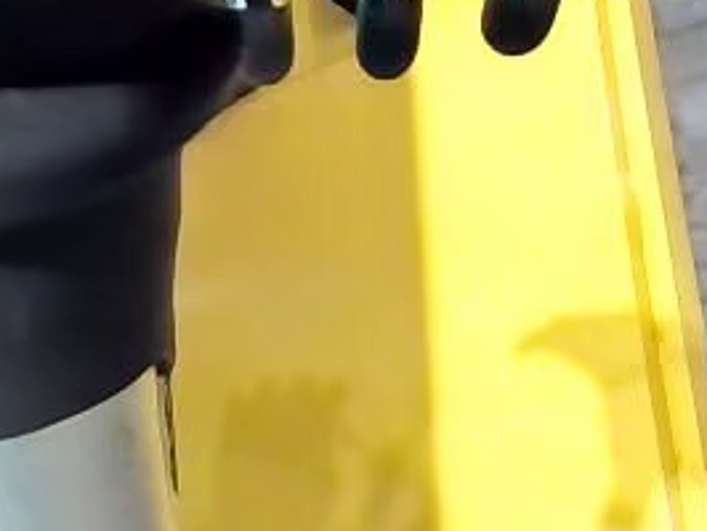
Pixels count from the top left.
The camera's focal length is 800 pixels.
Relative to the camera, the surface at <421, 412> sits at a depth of 0.537 meters.
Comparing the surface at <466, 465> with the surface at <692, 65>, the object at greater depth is the surface at <692, 65>.
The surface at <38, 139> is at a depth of 0.052 meters.
